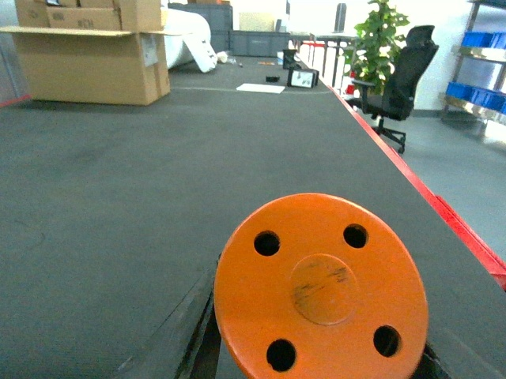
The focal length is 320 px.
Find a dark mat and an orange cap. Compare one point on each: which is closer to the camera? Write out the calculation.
Dark mat: pixel (119, 189), depth: about 61.6 cm
Orange cap: pixel (321, 288), depth: about 6.8 cm
Compare the depths: 6.8 < 61.6
Answer: orange cap
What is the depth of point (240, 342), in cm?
6.7
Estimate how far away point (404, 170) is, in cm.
74.4
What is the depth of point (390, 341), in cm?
6.8
